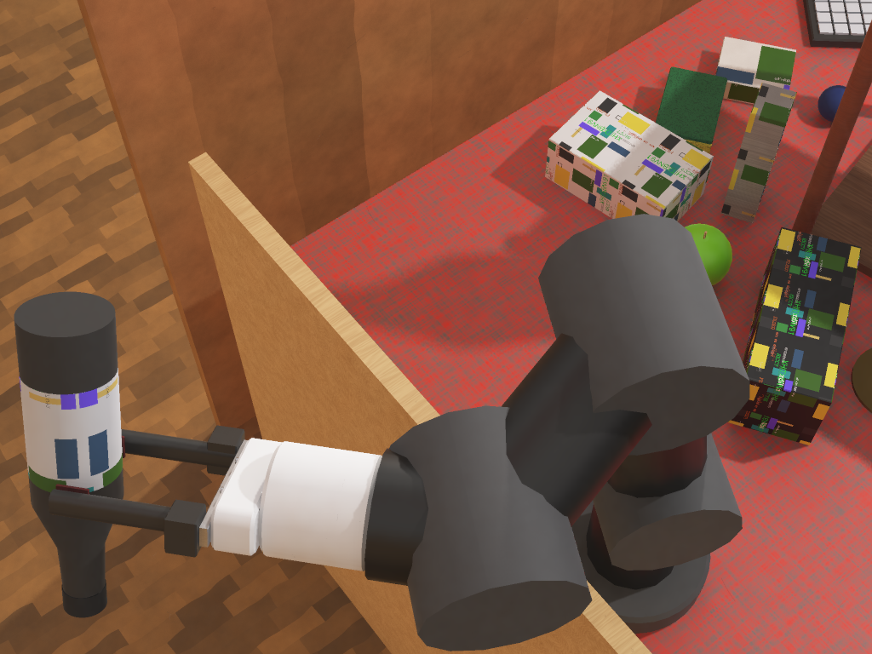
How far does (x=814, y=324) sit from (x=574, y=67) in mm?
756

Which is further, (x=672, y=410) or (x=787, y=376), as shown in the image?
(x=787, y=376)

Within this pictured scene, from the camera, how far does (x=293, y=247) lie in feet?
4.487

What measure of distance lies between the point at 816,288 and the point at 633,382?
21.60 inches

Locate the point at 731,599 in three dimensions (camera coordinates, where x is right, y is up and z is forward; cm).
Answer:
(27.4, -25.2, 114.2)

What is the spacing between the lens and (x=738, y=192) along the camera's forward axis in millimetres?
1350

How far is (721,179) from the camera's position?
141.6 cm

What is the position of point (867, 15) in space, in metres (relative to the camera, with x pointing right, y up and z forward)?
(0.536, 0.387, 1.535)

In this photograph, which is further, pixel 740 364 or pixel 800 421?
pixel 800 421

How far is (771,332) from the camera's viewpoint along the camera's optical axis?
1198 mm

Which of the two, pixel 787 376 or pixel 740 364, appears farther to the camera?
pixel 787 376

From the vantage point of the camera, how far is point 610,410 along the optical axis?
0.770 m

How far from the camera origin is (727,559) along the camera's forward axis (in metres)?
1.163

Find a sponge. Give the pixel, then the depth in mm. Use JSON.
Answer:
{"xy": [691, 106], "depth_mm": 1425}

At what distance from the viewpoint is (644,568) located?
1.017 m

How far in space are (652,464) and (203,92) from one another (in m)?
0.727

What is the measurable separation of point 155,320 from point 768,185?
3.488 feet

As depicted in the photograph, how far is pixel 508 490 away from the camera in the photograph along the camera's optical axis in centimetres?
74.9
